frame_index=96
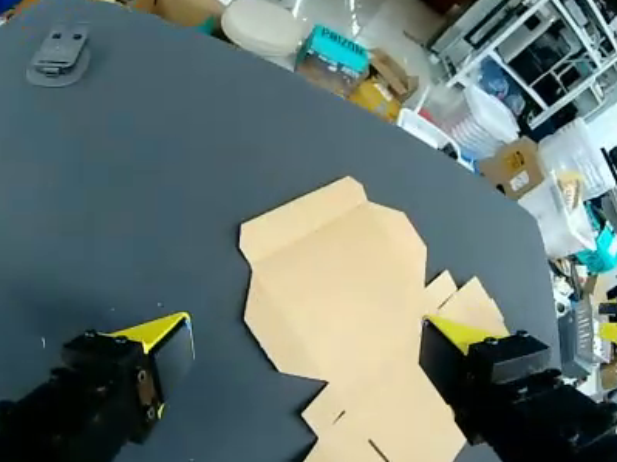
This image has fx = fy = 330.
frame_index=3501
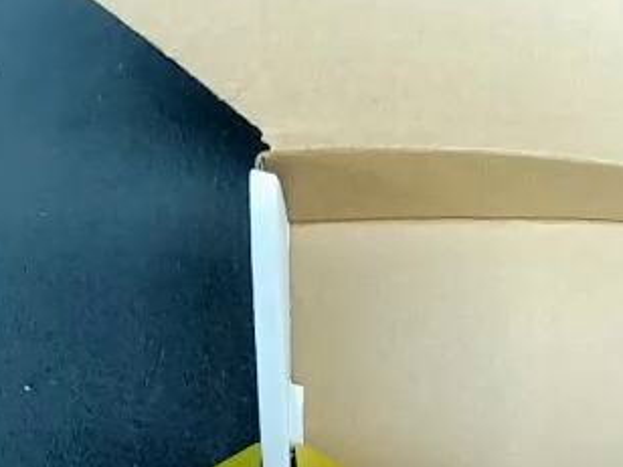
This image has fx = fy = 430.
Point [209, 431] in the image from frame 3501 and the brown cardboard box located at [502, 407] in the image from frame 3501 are 8.6 cm apart.
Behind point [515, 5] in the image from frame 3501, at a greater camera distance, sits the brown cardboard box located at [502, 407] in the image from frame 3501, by 3.8 cm.
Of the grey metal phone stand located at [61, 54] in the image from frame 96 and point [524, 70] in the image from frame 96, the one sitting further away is point [524, 70] in the image from frame 96.
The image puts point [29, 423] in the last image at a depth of 10.4 cm.
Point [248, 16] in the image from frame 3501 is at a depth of 7.4 cm.
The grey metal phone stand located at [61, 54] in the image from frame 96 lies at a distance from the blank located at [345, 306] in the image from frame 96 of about 44.3 cm.
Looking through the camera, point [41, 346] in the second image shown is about 11.0 cm away.
